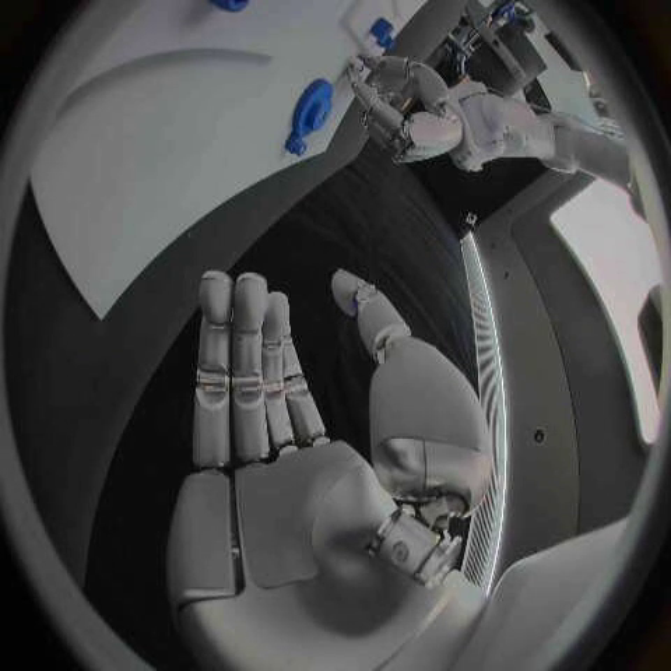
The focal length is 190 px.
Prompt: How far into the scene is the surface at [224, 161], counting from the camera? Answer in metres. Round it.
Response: 0.1 m

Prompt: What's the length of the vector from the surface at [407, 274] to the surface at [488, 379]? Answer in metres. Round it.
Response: 0.9 m

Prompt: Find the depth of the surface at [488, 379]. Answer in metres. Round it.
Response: 1.1 m

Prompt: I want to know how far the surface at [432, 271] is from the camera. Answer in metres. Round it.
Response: 1.4 m

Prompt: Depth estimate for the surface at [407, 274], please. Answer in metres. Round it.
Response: 1.2 m

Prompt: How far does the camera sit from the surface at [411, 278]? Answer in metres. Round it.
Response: 1.2 m

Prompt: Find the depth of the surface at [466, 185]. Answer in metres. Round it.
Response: 2.0 m

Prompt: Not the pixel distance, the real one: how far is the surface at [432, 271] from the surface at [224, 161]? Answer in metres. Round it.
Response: 1.6 m

